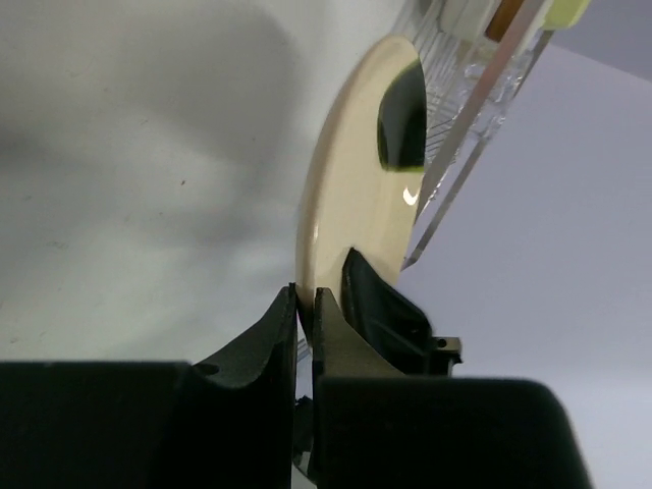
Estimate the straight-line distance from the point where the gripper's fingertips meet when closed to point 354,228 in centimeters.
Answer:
6.3

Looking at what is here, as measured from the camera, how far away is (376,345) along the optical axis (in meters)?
0.20

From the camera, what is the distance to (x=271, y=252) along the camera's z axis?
0.41m

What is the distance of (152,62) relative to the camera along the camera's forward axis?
17.8 centimetres

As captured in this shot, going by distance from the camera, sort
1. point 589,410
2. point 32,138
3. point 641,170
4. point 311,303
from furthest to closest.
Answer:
point 589,410
point 641,170
point 32,138
point 311,303

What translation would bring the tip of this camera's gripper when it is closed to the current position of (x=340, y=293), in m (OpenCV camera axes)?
(0.014, 0.006, 0.053)

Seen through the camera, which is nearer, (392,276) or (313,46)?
(392,276)

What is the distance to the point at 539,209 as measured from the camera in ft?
2.44

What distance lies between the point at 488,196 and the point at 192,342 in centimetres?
63.1

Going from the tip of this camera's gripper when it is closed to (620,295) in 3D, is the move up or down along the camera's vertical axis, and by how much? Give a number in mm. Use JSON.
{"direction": "down", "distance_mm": 70}

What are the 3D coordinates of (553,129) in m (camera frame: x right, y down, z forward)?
(0.423, -0.217, 0.730)

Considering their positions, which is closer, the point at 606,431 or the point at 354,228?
the point at 354,228

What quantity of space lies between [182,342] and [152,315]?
0.242ft

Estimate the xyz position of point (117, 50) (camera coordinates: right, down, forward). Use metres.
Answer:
(-0.085, -0.080, 0.161)

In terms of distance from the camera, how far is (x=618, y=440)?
72.6 centimetres

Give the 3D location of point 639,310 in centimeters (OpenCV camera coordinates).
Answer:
(55.8, 11.2, 69.9)

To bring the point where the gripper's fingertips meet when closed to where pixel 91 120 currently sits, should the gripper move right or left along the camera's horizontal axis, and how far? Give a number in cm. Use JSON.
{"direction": "left", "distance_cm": 9.3}

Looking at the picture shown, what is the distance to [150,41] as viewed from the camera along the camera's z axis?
17.1 cm

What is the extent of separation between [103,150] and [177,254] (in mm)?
105

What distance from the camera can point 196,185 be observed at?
252 mm

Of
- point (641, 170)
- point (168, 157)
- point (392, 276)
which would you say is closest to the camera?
point (168, 157)

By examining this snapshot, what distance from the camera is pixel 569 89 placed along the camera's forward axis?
717mm

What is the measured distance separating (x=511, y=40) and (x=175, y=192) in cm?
29.2

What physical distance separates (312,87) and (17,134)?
0.681ft

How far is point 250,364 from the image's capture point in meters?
0.08

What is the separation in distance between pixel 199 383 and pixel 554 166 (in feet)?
2.75

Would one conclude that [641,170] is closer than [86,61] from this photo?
No
